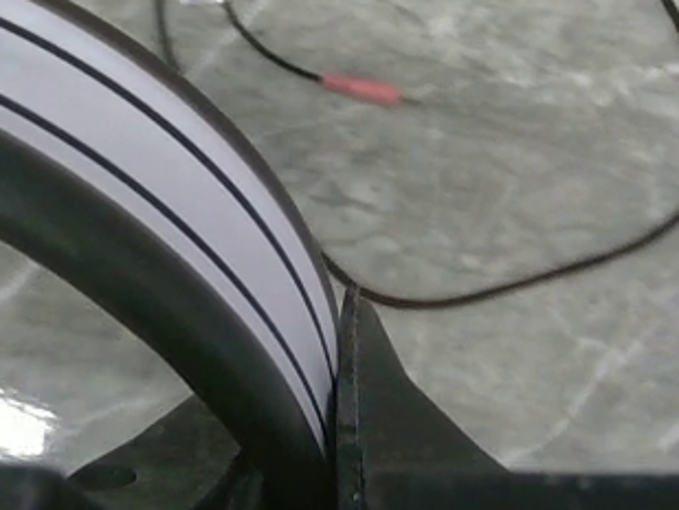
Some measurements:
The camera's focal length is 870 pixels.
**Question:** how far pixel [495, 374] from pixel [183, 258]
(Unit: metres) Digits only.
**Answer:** 0.330

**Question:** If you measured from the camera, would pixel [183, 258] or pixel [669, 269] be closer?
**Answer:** pixel [183, 258]

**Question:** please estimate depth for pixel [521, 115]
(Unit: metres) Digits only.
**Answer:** 0.400

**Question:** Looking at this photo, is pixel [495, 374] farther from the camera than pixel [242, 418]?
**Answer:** Yep.

